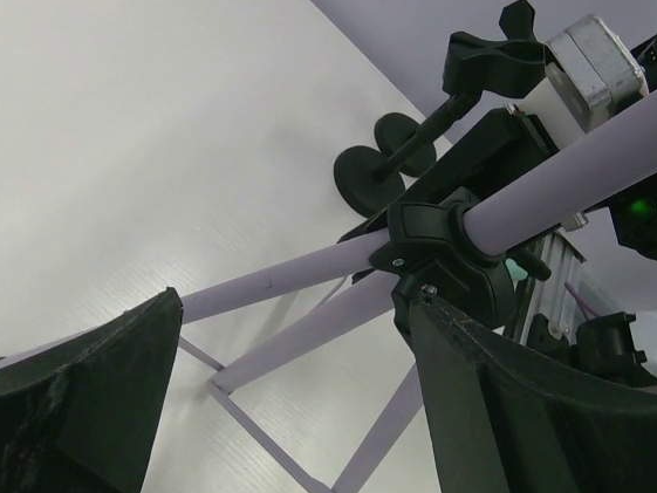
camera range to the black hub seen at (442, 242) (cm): 16.8
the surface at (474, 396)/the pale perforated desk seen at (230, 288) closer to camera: Not in frame.
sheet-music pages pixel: Not visible.
